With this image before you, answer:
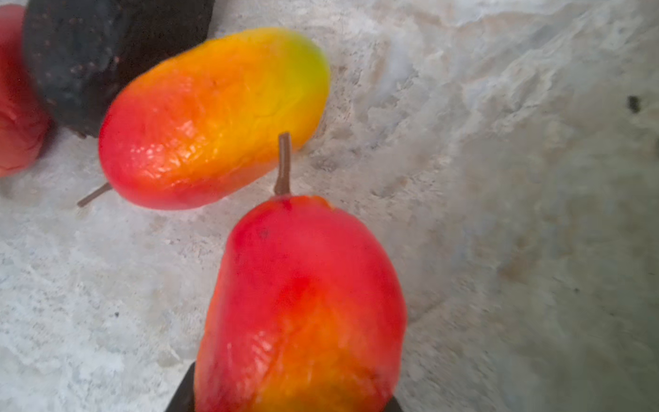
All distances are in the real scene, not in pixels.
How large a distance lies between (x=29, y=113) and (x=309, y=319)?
5.16 inches

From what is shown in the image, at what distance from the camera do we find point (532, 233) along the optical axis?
12.4cm

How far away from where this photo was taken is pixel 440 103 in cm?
13.0

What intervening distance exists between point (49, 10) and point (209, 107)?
0.214ft

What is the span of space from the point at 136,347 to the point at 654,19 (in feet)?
0.768

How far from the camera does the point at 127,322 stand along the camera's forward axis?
0.394 ft

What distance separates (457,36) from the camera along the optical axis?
134 mm

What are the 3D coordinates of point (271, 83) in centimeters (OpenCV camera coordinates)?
(-1.9, -3.6, 9.8)

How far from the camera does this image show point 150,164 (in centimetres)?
8.7

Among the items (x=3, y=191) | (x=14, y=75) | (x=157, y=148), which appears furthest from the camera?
(x=3, y=191)

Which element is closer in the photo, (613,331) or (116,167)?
(116,167)

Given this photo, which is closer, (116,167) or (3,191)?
(116,167)

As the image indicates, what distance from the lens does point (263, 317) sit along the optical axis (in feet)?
0.212

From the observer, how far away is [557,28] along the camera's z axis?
0.134 metres

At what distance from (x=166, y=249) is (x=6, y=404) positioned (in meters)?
0.084

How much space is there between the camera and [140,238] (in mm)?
124

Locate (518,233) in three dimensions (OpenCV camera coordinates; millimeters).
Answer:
(69, 9, 124)

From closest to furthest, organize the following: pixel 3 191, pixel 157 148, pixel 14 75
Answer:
1. pixel 157 148
2. pixel 14 75
3. pixel 3 191

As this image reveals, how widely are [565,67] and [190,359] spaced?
0.179m

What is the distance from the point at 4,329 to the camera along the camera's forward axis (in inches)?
4.73

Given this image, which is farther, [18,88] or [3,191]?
[3,191]

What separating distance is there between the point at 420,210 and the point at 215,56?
0.290ft

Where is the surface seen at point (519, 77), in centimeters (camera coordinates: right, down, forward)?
(7.5, -4.8, 13.1)
